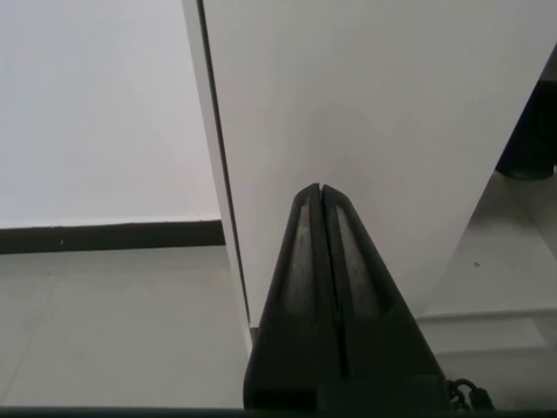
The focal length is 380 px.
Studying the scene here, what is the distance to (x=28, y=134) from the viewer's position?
0.571 meters

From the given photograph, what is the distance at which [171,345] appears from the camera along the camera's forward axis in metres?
0.611

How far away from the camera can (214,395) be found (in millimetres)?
558

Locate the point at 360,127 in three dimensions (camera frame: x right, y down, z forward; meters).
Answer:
(0.059, -0.059, 0.273)

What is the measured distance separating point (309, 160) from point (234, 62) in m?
0.093

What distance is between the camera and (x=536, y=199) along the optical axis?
58.8 centimetres

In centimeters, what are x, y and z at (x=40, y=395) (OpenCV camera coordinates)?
(-35.1, 27.4, 56.4)

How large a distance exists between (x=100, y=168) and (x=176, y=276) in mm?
226

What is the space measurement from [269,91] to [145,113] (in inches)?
14.21

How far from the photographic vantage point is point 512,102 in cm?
26.9

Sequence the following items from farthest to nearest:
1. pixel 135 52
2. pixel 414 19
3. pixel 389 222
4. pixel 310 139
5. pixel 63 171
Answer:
pixel 63 171 → pixel 135 52 → pixel 389 222 → pixel 310 139 → pixel 414 19

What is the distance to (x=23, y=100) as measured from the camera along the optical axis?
0.534 m

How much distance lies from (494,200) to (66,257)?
0.783m

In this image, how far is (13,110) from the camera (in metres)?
0.544

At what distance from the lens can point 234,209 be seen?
31.9 cm

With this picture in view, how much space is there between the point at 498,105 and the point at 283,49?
16.2cm

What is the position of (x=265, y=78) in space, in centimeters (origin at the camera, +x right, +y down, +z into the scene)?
(-0.8, -8.2, 24.0)

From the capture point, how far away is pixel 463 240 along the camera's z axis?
0.576 metres

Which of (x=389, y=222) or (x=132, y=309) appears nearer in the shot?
(x=389, y=222)

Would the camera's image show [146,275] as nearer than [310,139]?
No

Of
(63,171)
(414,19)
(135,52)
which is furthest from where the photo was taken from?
(63,171)

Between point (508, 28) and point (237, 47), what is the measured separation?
0.167 m

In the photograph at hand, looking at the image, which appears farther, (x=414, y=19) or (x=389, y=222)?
(x=389, y=222)
